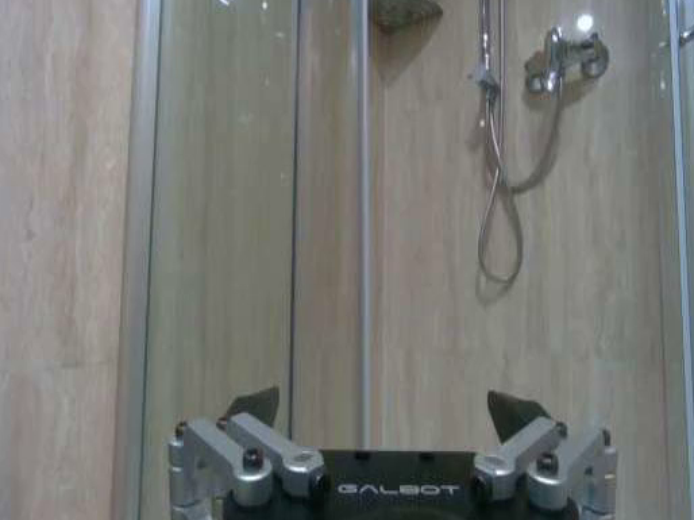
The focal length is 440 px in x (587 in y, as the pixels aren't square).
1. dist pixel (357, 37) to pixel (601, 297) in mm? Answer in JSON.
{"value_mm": 844}
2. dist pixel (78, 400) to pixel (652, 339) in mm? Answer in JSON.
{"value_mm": 1191}
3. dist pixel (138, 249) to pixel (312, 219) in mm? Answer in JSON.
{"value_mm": 381}
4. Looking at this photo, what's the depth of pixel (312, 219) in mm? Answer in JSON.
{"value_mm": 583}
